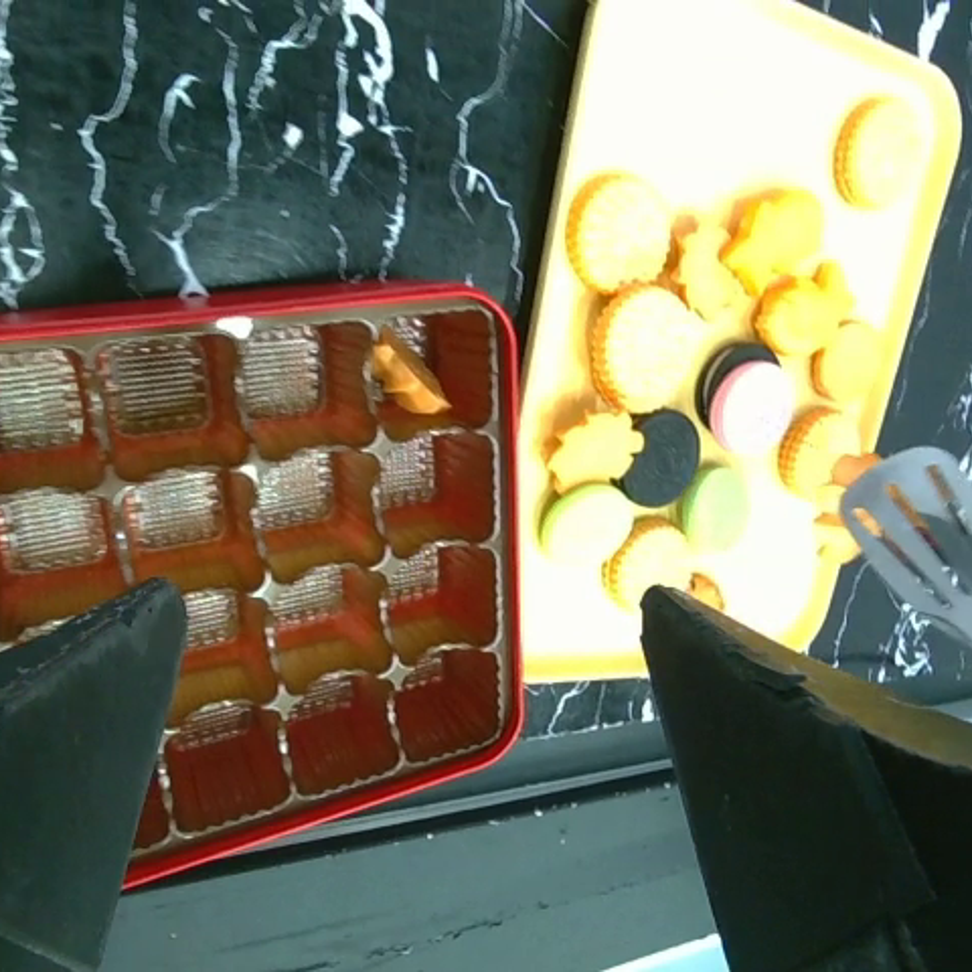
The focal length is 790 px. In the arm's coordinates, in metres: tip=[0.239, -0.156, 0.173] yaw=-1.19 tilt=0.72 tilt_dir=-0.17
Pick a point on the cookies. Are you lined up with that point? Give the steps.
Cookies: at (667, 345)
Where the gripper would land if lowered straight down: (268, 462)
Error right in the image ~ 0.175 m
Error up in the image ~ 0.031 m
Image right, in the arm's axes = (cos(yaw), sin(yaw)) = (cos(-1.19), sin(-1.19)) = (0.372, -0.928)
Image up, in the arm's axes = (-sin(yaw), cos(yaw)) = (0.928, 0.372)
Move = error right * image right + error up * image up = 0.175 * (0.372, -0.928) + 0.031 * (0.928, 0.372) = (0.094, -0.151) m
Goal = tip + move = (0.239, -0.156) + (0.094, -0.151) = (0.333, -0.307) m
Length of the move = sqrt(0.094**2 + (-0.151)**2) = 0.178 m
Lined up (within 0.02 m)? 0.178 >= 0.02, so no
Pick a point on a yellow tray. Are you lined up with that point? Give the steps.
Yellow tray: at (727, 102)
Where the gripper would land if lowered straight down: (268, 462)
Error right in the image ~ 0.215 m
Error up in the image ~ 0.133 m
Image right, in the arm's axes = (cos(yaw), sin(yaw)) = (cos(-1.19), sin(-1.19)) = (0.372, -0.928)
Image up, in the arm's axes = (-sin(yaw), cos(yaw)) = (0.928, 0.372)
Move = error right * image right + error up * image up = 0.215 * (0.372, -0.928) + 0.133 * (0.928, 0.372) = (0.203, -0.150) m
Goal = tip + move = (0.239, -0.156) + (0.203, -0.150) = (0.442, -0.306) m
Length of the move = sqrt(0.203**2 + (-0.150)**2) = 0.252 m
Lined up (within 0.02 m)? 0.252 >= 0.02, so no
